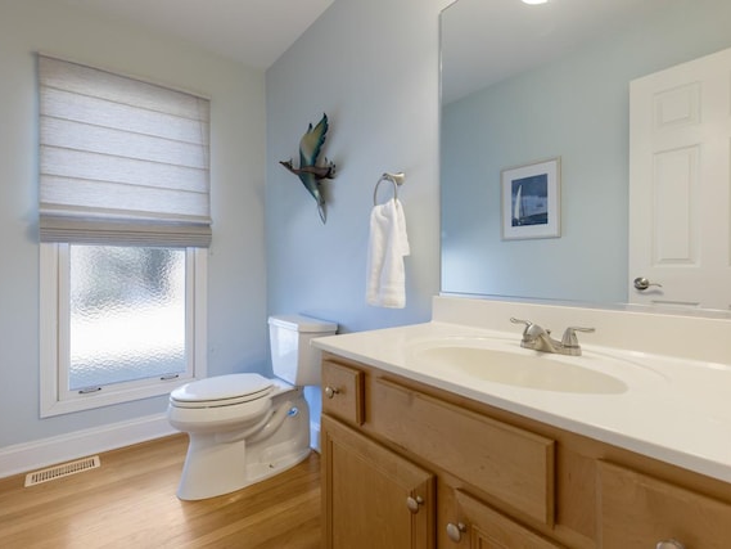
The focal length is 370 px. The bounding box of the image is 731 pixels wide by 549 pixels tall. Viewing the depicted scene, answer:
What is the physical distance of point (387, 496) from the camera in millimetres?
886

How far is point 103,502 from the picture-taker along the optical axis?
5.20 feet

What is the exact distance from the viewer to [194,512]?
5.03ft

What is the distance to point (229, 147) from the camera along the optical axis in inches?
96.3

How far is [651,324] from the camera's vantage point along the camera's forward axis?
0.91m

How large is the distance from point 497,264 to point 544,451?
776mm

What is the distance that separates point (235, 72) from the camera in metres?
2.47

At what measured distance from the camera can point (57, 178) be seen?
6.11ft

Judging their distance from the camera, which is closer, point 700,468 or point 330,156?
point 700,468

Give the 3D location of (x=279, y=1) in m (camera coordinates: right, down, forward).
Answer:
(-0.45, -1.42, 1.92)

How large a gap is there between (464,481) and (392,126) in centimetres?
135

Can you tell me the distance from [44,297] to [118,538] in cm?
125

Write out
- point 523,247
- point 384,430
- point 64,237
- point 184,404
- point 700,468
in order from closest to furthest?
point 700,468
point 384,430
point 523,247
point 184,404
point 64,237

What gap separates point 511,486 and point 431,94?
4.28ft

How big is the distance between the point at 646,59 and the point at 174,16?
2242mm

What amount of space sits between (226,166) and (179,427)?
163 cm

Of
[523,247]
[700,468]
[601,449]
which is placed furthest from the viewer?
[523,247]

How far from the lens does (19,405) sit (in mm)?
1832

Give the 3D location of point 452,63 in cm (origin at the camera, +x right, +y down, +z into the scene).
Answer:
(32, -77, 136)

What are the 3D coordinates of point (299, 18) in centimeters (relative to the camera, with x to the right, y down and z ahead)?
(-37, -142, 206)

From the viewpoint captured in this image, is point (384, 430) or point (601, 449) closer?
point (601, 449)

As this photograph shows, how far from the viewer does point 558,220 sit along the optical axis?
1.15 meters

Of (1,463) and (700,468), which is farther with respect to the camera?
(1,463)
